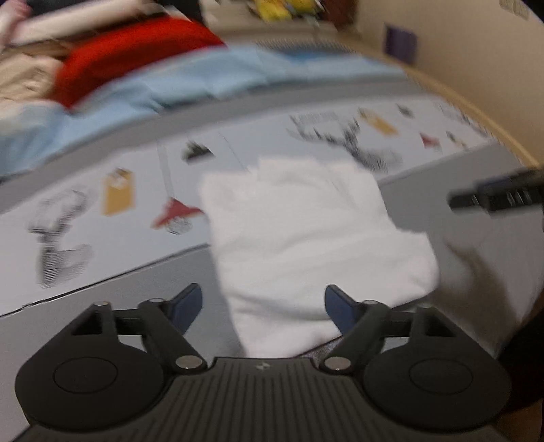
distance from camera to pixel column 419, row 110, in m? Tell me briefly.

Pixel column 419, row 110 sits 0.649 metres from the camera.

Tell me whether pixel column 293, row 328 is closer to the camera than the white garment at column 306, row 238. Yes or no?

yes

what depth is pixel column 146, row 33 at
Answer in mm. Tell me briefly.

The camera is separated from pixel column 146, row 33 by 524 millimetres.

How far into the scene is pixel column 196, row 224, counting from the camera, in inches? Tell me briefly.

Looking through the camera, pixel column 196, row 224 is about 14.3 inches away.

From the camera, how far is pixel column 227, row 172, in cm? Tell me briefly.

Pixel column 227, row 172 lies at roughly 43.9 centimetres from the camera.

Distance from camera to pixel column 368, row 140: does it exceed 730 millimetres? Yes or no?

no

